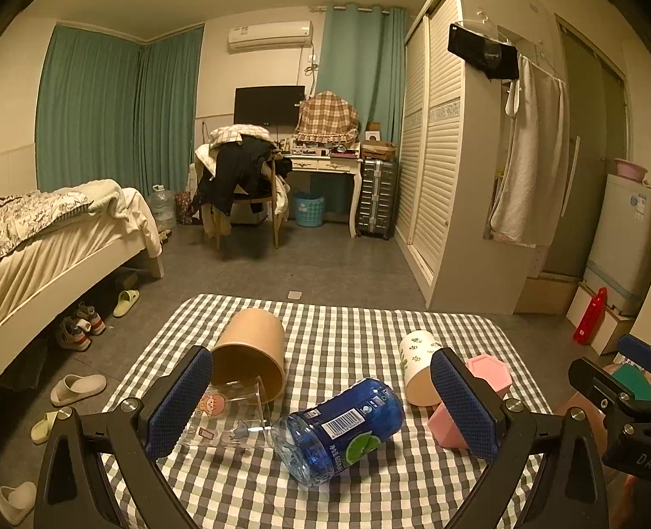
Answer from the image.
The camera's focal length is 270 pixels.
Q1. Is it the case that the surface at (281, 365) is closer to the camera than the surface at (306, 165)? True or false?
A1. True.

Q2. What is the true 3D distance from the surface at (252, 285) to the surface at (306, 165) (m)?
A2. Roughly 1.23 metres.

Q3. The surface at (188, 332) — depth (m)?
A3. About 0.36 metres.

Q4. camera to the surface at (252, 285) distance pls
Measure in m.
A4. That's 1.53 metres.

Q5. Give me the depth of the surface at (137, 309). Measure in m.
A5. Estimated at 1.17 metres.

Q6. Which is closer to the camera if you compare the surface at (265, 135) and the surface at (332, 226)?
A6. The surface at (265, 135) is closest.

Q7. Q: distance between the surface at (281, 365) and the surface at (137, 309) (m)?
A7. approx 1.35 metres

